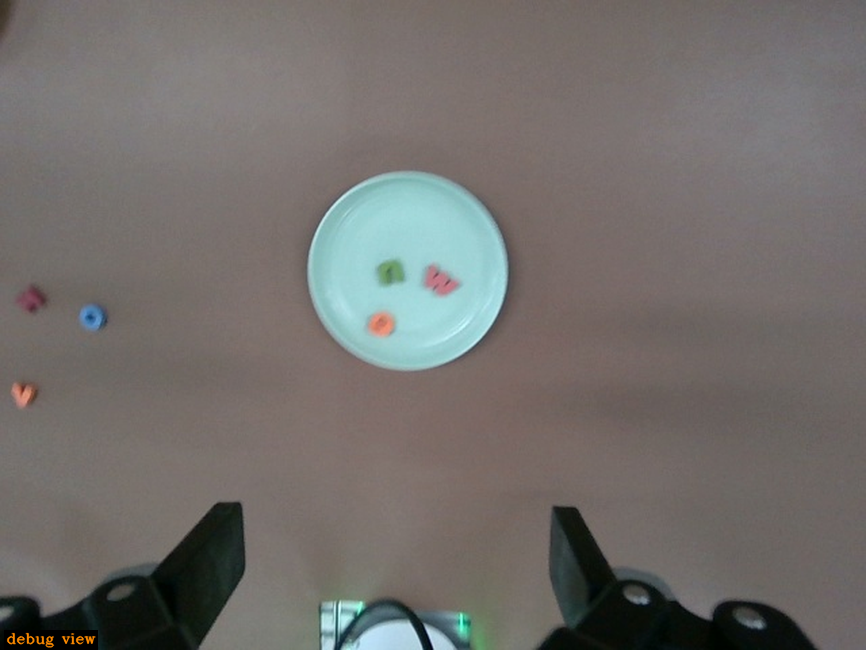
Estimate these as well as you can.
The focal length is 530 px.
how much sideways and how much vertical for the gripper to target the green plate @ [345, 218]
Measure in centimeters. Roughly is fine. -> left: 8, up: 13
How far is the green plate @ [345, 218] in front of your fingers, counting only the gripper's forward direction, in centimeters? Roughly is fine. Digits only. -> 38
